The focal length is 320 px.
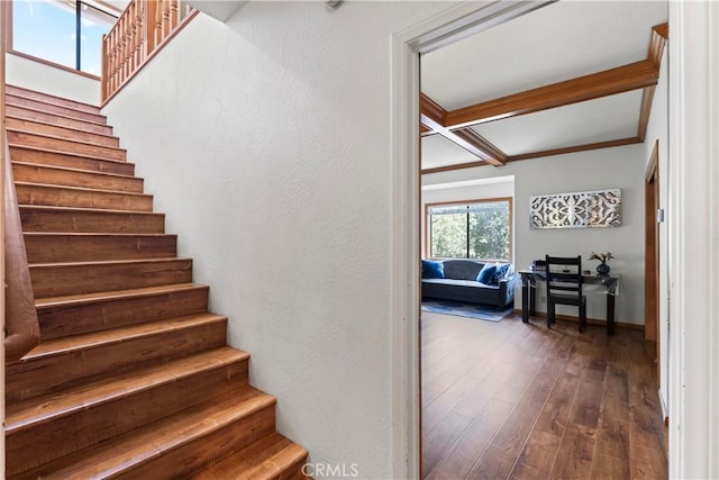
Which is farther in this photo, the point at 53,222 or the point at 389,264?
the point at 53,222

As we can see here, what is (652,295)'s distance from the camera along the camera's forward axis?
12.2 ft

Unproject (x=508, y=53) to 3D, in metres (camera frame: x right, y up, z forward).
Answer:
(1.07, 1.34, 2.30)

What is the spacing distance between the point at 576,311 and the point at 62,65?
309 inches

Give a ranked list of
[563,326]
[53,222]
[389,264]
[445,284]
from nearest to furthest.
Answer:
1. [389,264]
2. [53,222]
3. [563,326]
4. [445,284]

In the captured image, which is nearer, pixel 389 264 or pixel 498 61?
pixel 389 264

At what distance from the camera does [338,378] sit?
1.49m

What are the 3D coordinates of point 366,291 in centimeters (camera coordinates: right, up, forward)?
(3, -22, 137)

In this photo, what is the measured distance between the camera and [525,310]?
15.3ft

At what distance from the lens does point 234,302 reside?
2014 mm

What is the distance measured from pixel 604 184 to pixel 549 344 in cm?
245

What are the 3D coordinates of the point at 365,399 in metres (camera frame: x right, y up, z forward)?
(0.03, -0.69, 1.38)

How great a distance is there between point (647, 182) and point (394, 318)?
4.03 metres

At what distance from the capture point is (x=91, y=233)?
212 centimetres

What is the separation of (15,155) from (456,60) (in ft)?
11.3

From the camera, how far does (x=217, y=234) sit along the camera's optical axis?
2146mm

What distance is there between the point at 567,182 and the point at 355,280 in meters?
4.66

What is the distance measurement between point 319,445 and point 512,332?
3.39 metres

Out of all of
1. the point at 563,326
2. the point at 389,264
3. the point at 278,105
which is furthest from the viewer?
the point at 563,326

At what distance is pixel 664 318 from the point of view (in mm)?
2148

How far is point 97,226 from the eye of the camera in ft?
7.43

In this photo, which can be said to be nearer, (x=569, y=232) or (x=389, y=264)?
(x=389, y=264)

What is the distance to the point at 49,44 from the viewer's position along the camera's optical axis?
14.1 ft
